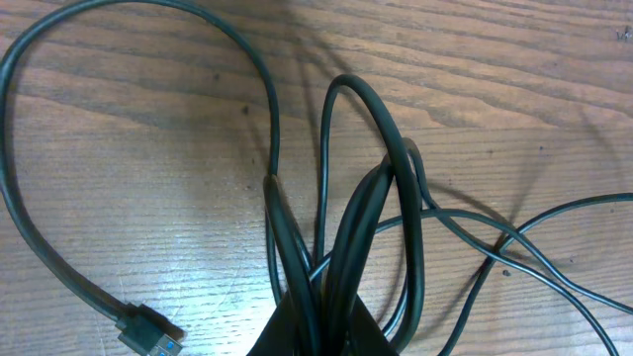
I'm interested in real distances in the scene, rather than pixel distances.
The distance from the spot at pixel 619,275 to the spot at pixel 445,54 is 229 millimeters.
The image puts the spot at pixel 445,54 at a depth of 215 millimeters.
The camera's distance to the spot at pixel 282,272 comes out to 191 millimeters.
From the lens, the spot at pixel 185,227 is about 178 millimeters away.
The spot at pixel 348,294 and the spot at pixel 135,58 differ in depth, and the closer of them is the spot at pixel 348,294.
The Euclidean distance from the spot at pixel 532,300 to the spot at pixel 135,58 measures 308 millimeters.
